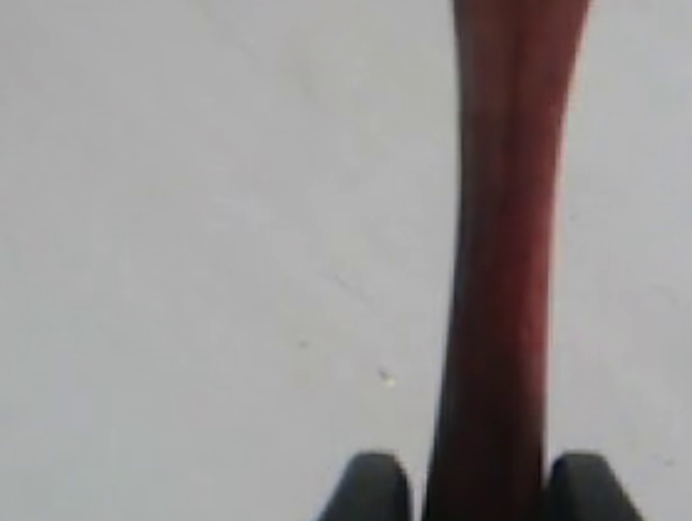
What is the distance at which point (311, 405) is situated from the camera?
0.763ft

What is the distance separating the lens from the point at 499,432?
103 mm

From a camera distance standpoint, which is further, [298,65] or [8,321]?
[8,321]

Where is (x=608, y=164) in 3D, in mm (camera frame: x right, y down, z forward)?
(46, -17, 210)

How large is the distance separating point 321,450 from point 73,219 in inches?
2.47

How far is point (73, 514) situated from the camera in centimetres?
24.5

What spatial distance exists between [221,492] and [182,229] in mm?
55

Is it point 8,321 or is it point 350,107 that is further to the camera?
point 8,321

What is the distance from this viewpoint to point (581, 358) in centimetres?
22.6

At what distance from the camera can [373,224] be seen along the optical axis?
21.7 cm

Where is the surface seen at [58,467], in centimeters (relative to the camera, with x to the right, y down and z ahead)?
(-5.4, 3.9, 24.1)

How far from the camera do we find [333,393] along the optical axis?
0.231 metres

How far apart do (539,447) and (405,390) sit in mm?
125

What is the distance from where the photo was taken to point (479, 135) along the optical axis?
104 millimetres

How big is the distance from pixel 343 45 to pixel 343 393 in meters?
0.066

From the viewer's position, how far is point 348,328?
0.741 feet

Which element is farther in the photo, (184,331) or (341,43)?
(184,331)

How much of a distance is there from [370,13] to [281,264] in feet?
0.159

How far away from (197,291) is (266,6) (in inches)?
2.12

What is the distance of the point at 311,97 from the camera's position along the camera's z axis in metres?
0.208

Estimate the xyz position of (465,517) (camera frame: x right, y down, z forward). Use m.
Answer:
(0.010, 0.021, 0.102)
